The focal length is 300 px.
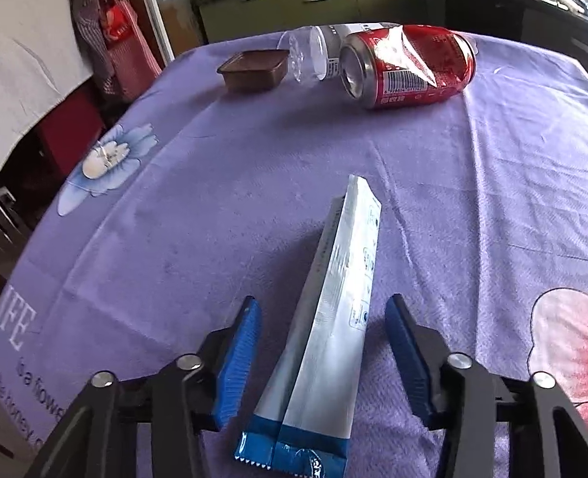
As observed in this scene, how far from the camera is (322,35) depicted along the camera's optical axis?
0.751 ft

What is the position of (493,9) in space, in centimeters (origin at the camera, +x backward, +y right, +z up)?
(-71.1, 73.7, 87.9)

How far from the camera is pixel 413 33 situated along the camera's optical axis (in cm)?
18.6

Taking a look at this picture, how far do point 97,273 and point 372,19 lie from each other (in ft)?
5.957

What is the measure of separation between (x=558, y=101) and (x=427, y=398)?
0.346m

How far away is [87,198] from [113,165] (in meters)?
0.046

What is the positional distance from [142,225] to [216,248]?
69 mm

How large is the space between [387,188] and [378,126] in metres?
0.069

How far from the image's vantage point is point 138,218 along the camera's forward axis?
198mm

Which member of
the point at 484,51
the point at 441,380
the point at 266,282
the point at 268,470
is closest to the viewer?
the point at 441,380

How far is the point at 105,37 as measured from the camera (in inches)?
32.93

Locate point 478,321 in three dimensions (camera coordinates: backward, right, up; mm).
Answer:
(-112, 80, -37)

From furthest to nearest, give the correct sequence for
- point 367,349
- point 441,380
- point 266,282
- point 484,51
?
point 484,51 → point 266,282 → point 367,349 → point 441,380

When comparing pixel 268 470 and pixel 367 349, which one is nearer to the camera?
pixel 268 470

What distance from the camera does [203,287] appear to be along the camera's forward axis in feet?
0.499

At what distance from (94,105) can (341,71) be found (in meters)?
1.443

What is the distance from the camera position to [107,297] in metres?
0.160

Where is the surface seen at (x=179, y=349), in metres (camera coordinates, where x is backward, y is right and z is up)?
(-0.132, -0.056, -0.053)

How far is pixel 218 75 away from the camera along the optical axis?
1.137 feet

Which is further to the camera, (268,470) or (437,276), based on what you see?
(437,276)

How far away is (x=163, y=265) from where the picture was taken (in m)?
0.166

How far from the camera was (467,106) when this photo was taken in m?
0.215

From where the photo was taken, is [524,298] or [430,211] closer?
[524,298]
